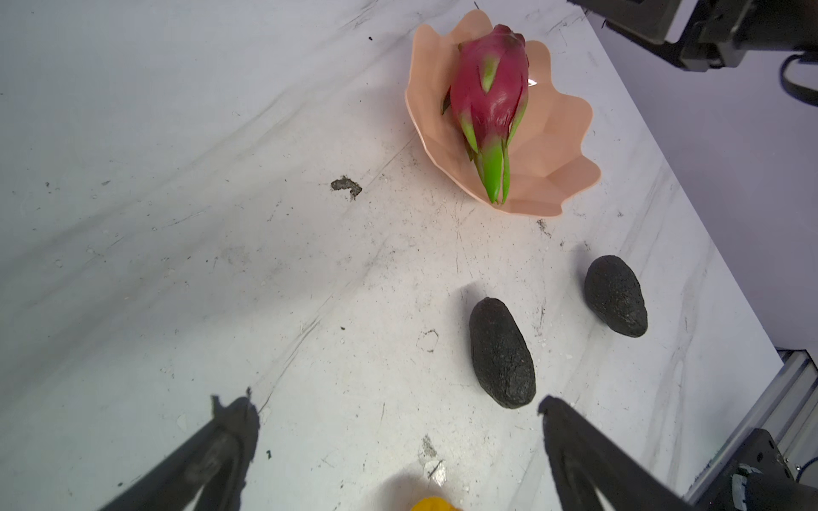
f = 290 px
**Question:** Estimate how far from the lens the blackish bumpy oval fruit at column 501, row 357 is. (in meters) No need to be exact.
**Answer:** Approx. 0.25 m.

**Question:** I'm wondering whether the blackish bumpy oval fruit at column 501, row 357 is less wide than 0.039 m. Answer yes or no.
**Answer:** No.

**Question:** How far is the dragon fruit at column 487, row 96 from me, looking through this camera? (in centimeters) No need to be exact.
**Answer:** Approx. 29 cm.

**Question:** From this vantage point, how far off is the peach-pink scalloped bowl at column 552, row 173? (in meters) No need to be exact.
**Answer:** Approx. 0.36 m.

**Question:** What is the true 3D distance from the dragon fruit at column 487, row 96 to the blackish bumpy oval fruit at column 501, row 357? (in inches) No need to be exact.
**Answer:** Approx. 9 in.

